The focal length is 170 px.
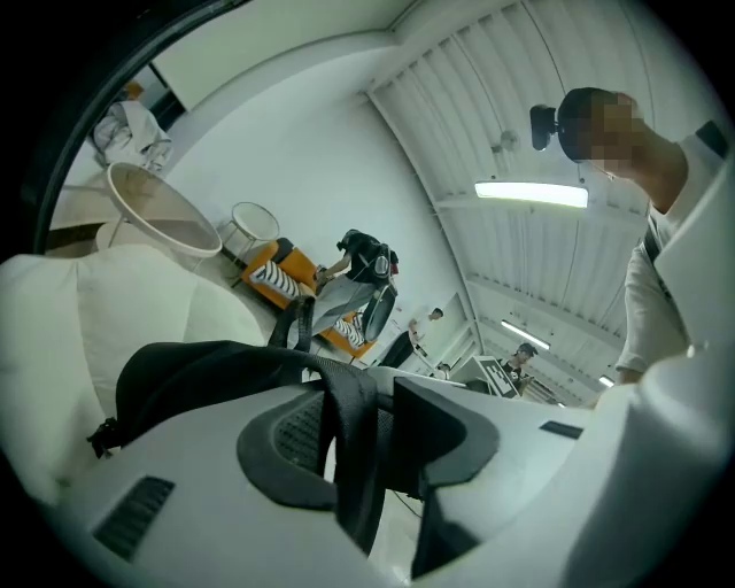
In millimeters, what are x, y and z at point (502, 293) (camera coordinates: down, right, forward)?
(19, 2619, 2904)

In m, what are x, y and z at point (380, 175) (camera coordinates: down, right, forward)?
(-1.688, 0.172, 2.205)

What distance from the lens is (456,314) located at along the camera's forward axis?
4400mm

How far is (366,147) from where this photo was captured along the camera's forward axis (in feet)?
6.479

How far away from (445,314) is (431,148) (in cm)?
353.3

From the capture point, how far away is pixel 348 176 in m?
2.026

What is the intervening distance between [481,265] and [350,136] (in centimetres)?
323.8

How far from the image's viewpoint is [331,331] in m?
1.870

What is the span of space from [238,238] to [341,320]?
1.570 meters

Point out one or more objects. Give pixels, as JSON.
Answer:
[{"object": "black strap", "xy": [351, 402]}]

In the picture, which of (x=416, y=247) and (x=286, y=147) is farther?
(x=416, y=247)

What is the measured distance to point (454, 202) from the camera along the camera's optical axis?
226.7 cm

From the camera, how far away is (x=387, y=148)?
2.093 m

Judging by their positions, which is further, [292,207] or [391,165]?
[391,165]

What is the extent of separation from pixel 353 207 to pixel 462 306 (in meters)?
3.821

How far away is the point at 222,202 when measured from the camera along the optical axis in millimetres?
1416

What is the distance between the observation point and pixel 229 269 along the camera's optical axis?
1.534 m

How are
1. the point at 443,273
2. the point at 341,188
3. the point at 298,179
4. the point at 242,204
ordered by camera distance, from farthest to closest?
the point at 443,273, the point at 341,188, the point at 298,179, the point at 242,204
